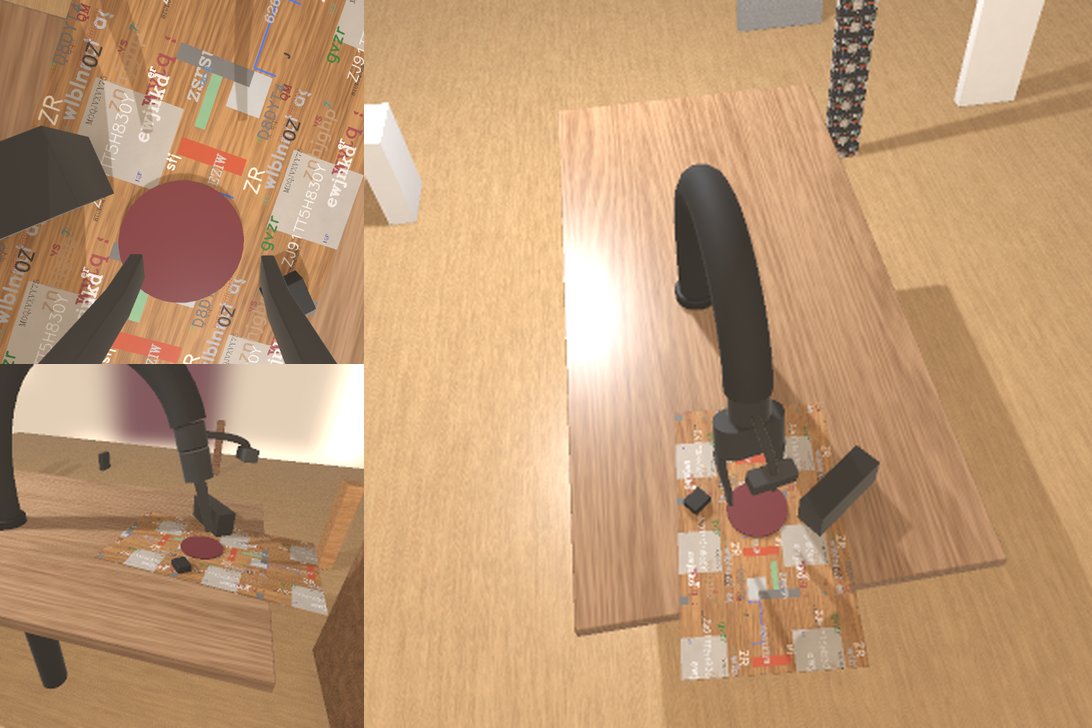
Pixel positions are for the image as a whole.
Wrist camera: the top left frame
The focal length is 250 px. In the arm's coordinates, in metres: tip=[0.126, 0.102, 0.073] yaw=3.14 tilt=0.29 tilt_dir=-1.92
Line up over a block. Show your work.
Block: pixel (31, 182)
Going straight down, the gripper lands at: (200, 235)
Gap right in the image ≈ -0.092 m
Gap up in the image ≈ 0.049 m
Image right, in the arm's axes = (cos(yaw), sin(yaw)) = (cos(3.14), sin(3.14)) = (-1.000, 0.002)
Image up, in the arm's axes = (-sin(yaw), cos(yaw)) = (-0.002, -1.000)
Move = gap right × image right + gap up × image up = -0.092 × (-1.000, 0.002) + 0.049 × (-0.002, -1.000) = (0.092, -0.049) m
New position = tip + move = (0.126, 0.102) + (0.092, -0.049) = (0.218, 0.053) m
Length of the move = √(0.092² + (-0.049)²) = 0.104 m
Lined up before the move (within 0.02 m)? 0.104 ≥ 0.02, so no
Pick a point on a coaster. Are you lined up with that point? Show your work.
Coaster: pixel (183, 240)
Going straight down, the gripper lands at: (200, 235)
Gap right in the image ≈ -0.013 m
Gap up in the image ≈ -0.004 m
Image right, in the arm's axes = (cos(yaw), sin(yaw)) = (cos(3.14), sin(3.14)) = (-1.000, 0.002)
Image up, in the arm's axes = (-sin(yaw), cos(yaw)) = (-0.002, -1.000)
Move = gap right × image right + gap up × image up = -0.013 × (-1.000, 0.002) + (-0.004) × (-0.002, -1.000) = (0.013, 0.004) m
New position = tip + move = (0.126, 0.102) + (0.013, 0.004) = (0.139, 0.106) m
Length of the move = √(0.013² + 0.004²) = 0.014 m
Lined up (within 0.02 m)? 0.014 < 0.02, so yes
